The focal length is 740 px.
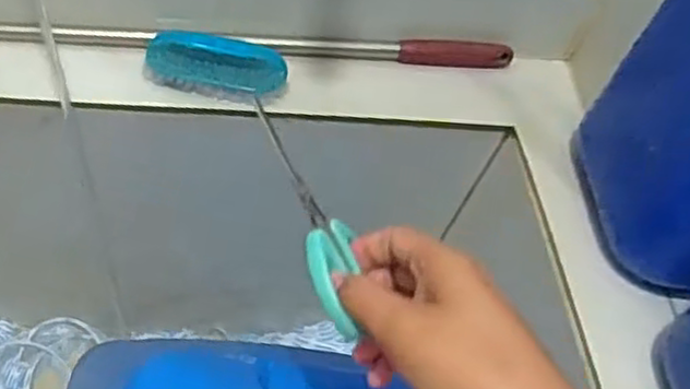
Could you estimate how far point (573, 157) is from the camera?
2.187 feet

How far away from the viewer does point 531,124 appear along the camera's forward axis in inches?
27.63

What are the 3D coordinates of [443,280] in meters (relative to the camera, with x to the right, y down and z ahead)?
(0.039, 0.036, 0.334)

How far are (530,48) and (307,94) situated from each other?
21.8 cm

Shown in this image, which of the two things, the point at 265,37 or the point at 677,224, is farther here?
the point at 265,37

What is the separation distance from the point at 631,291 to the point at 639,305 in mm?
13

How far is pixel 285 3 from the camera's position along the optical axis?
0.658 meters

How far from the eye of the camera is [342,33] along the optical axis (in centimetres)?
69.4

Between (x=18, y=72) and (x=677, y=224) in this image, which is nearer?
(x=677, y=224)

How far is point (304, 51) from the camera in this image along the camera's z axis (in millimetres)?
685

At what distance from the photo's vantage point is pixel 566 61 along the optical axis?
2.468ft

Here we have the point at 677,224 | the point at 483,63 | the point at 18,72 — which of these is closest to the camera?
the point at 677,224

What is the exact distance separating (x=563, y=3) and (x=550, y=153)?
0.466 feet

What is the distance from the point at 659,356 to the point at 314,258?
1.054ft

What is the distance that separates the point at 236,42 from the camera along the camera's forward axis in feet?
2.095

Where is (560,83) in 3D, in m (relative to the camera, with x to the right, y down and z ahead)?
(0.187, -0.102, 0.740)

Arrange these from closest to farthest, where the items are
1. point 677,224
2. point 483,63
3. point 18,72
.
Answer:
1. point 677,224
2. point 18,72
3. point 483,63

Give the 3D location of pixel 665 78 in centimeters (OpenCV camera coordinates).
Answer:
(20.5, -7.9, 55.7)

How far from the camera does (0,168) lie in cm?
69.5

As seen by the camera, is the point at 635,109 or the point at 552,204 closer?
the point at 635,109

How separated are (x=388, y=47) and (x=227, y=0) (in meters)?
0.154

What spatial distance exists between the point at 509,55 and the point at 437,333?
0.459 m

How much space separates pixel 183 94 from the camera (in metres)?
0.651
